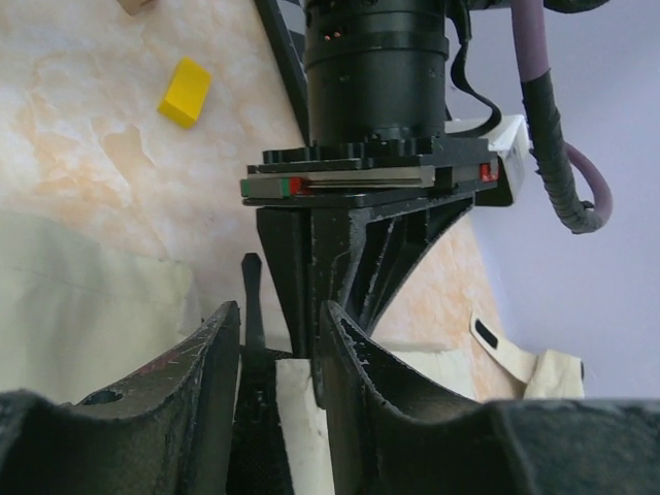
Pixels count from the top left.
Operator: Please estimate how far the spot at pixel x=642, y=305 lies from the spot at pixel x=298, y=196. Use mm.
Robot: Best guess: 481 millimetres.
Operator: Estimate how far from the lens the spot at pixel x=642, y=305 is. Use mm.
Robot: The depth is 496 millimetres.
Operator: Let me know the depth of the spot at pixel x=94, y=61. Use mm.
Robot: It's 270 millimetres away.
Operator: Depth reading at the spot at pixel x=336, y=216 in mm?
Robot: I'd say 158 millimetres.
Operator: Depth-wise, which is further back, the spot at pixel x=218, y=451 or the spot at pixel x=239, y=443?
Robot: My answer is the spot at pixel x=239, y=443.
